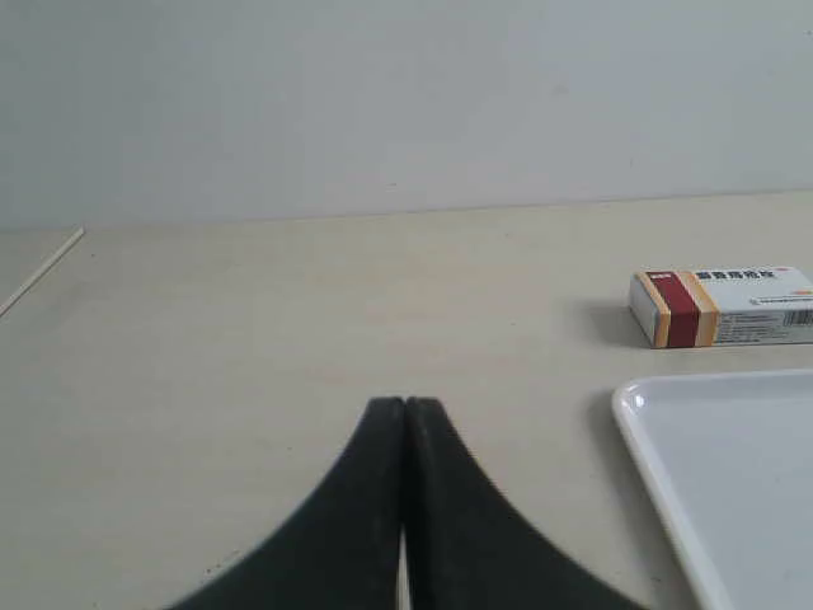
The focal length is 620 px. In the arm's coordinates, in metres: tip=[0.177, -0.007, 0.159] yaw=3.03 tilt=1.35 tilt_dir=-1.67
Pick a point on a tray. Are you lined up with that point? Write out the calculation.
Tray: pixel (661, 472)
Spot straight below the gripper: below the image
Gap right in the image ≈ 0.127 m
Gap up in the image ≈ 0.152 m
Image right, in the arm's axes = (cos(yaw), sin(yaw)) = (cos(3.03), sin(3.03)) = (-0.994, 0.111)
Image up, in the arm's axes = (-sin(yaw), cos(yaw)) = (-0.111, -0.994)
Move = gap right × image right + gap up × image up = 0.127 × (-0.994, 0.111) + 0.152 × (-0.111, -0.994) = (-0.143, -0.137) m
Target = tip + move = (0.177, -0.007) + (-0.143, -0.137) = (0.034, -0.144) m
Distance to move = √((-0.143)² + (-0.137)²) = 0.198 m
Lined up (within 0.02 m)? 0.198 ≥ 0.02, so no
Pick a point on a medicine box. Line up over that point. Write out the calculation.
Medicine box: pixel (724, 306)
Spot straight below the gripper: below the image
Gap right in the image ≈ 0.208 m
Gap up in the image ≈ 0.272 m
Image right, in the arm's axes = (cos(yaw), sin(yaw)) = (cos(3.03), sin(3.03)) = (-0.994, 0.111)
Image up, in the arm's axes = (-sin(yaw), cos(yaw)) = (-0.111, -0.994)
Move = gap right × image right + gap up × image up = 0.208 × (-0.994, 0.111) + 0.272 × (-0.111, -0.994) = (-0.237, -0.247) m
Target = tip + move = (0.177, -0.007) + (-0.237, -0.247) = (-0.060, -0.254) m
Distance to move = √((-0.237)² + (-0.247)²) = 0.342 m
Already lined up (within 0.02 m)? 0.342 ≥ 0.02, so no
